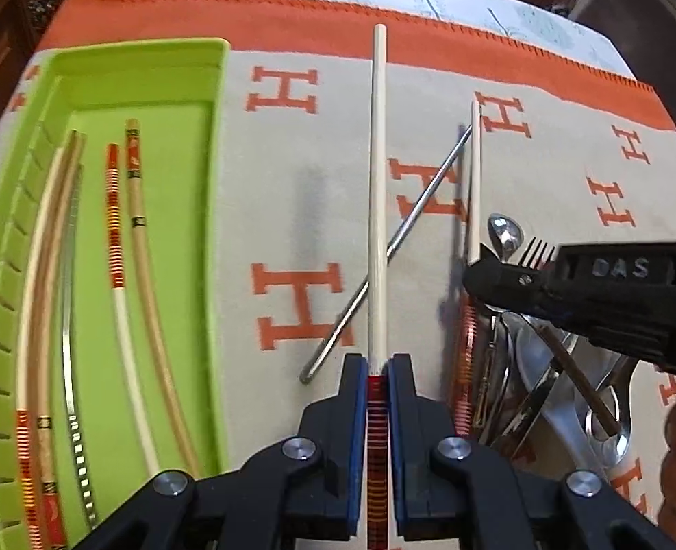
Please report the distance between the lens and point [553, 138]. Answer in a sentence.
Seen from the camera, point [553, 138] lies at a depth of 12.1 in.
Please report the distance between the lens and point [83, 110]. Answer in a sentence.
Seen from the camera, point [83, 110] lies at a depth of 8.7 in.
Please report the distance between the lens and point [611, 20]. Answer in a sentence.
Seen from the camera, point [611, 20] lies at a depth of 27.8 in.
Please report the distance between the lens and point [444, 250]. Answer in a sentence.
Seen from the camera, point [444, 250] lies at a depth of 9.5 in.
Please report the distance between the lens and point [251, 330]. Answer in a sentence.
Seen from the camera, point [251, 330] lies at a depth of 7.9 in.
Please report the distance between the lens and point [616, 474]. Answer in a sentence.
Seen from the camera, point [616, 474] lies at a depth of 8.0 in.
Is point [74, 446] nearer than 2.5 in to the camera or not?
no
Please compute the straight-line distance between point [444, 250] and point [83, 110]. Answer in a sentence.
A string stretched from point [444, 250] to point [83, 110] would measure 9.8 in.
